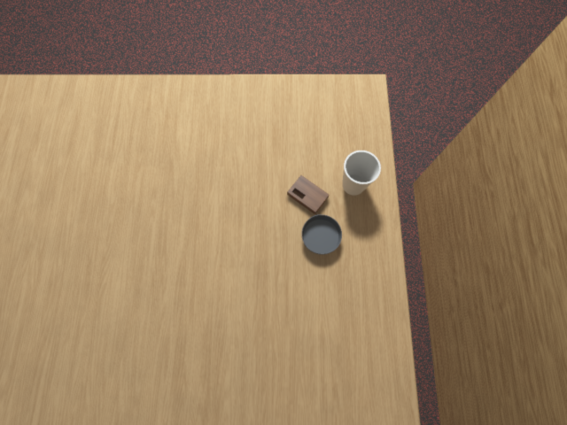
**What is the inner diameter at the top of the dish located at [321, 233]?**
Roughly 3 inches.

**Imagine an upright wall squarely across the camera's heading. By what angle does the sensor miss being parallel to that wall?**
Roughly 73 degrees.

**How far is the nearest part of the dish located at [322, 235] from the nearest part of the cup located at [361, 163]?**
Roughly 3 inches.

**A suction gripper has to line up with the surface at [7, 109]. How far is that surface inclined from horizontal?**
Roughly 0 degrees.

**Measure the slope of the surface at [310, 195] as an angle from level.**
Roughly 0 degrees.

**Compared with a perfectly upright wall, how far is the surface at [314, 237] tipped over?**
Roughly 90 degrees.

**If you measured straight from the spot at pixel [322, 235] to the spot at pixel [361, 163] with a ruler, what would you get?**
Roughly 7 inches.

